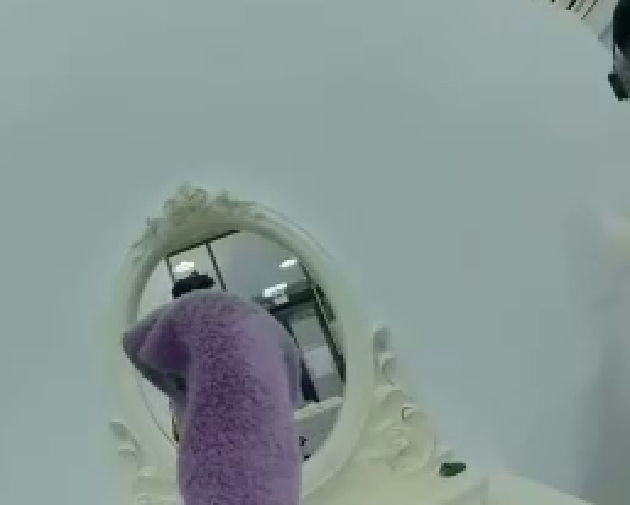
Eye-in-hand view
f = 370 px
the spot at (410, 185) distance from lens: 92.7cm.
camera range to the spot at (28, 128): 87.1cm.
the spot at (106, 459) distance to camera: 62.0cm.
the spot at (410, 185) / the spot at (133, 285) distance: 69.0cm.
